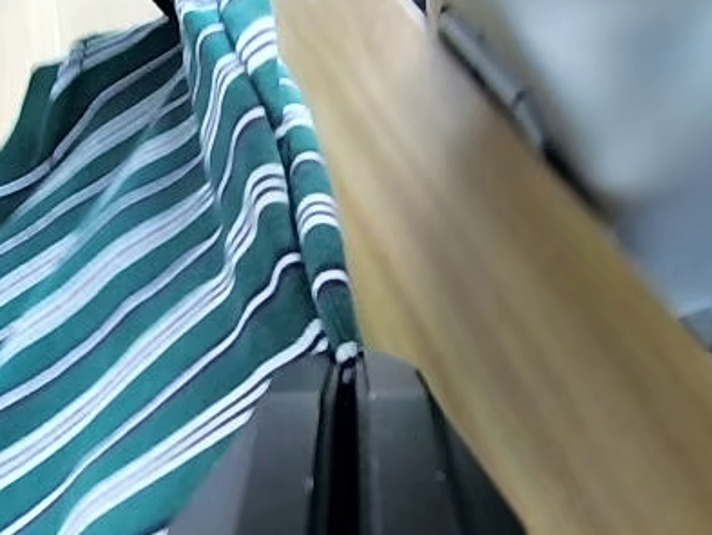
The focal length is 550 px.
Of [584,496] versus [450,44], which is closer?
[584,496]

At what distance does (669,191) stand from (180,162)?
0.447 feet

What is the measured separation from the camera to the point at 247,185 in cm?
15.5

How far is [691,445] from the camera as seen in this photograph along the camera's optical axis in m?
0.099

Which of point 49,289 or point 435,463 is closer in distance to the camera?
point 435,463

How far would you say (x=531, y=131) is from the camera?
5.67 inches

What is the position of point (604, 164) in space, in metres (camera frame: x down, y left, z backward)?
(-0.024, -0.059, -0.135)

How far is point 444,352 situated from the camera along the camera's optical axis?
125 millimetres

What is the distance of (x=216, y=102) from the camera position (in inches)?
6.93

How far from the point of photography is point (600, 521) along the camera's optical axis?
0.323ft

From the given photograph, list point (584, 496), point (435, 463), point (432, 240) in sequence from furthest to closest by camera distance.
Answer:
point (432, 240) → point (584, 496) → point (435, 463)

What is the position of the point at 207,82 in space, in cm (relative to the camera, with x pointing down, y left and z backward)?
(-6.0, 4.8, -18.1)

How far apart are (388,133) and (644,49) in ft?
0.221

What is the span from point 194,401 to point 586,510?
0.084 m

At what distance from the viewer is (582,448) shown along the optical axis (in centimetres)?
10.5

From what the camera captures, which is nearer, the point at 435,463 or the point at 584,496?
the point at 435,463

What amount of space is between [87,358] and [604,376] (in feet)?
0.424

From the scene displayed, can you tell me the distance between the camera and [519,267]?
0.423ft

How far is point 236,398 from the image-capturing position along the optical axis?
0.119 metres

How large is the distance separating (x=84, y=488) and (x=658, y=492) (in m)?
0.122

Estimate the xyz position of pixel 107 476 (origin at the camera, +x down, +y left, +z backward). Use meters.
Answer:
(0.049, 0.058, -0.124)

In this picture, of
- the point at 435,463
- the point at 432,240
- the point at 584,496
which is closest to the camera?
the point at 435,463

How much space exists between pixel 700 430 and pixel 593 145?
0.224 feet
